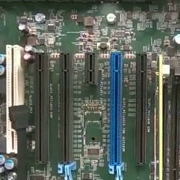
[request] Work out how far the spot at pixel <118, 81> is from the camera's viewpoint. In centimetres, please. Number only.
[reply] 25.6
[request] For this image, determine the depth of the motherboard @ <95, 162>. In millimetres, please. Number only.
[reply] 260
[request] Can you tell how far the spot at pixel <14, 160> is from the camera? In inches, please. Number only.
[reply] 10.5
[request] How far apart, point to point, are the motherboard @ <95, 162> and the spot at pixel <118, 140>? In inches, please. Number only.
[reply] 1.1
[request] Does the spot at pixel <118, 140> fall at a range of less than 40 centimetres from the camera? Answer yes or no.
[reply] yes
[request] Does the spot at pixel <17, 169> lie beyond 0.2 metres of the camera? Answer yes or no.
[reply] yes
